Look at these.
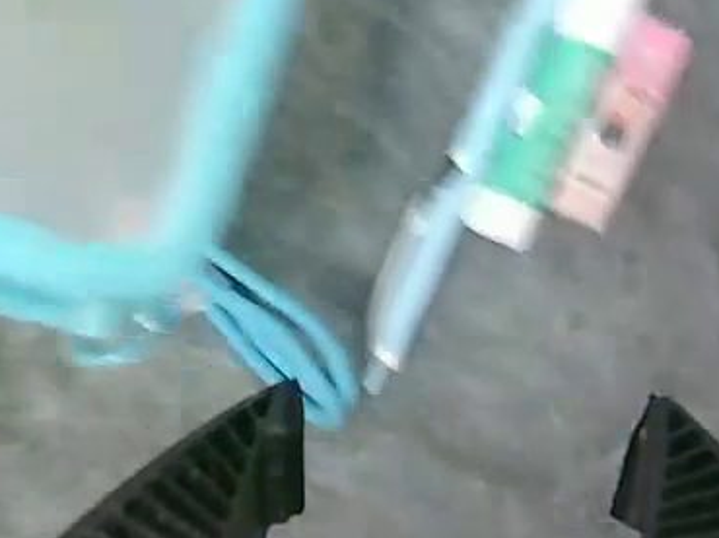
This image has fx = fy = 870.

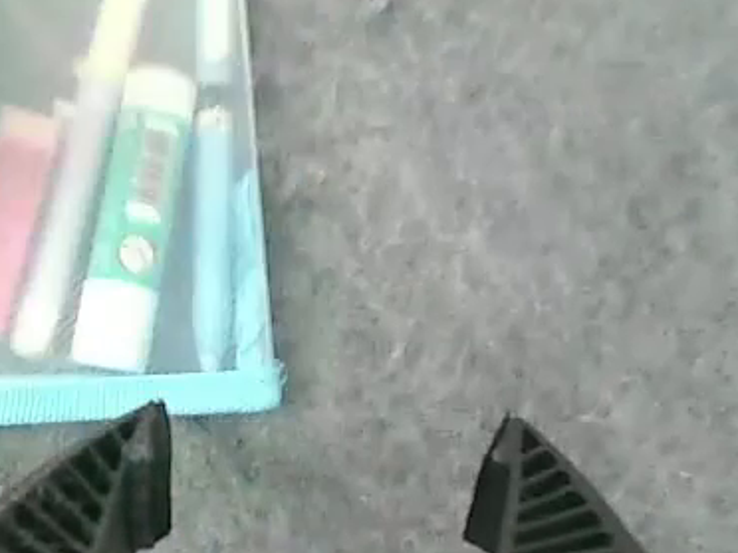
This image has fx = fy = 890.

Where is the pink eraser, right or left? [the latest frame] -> Left
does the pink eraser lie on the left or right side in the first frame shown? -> Right
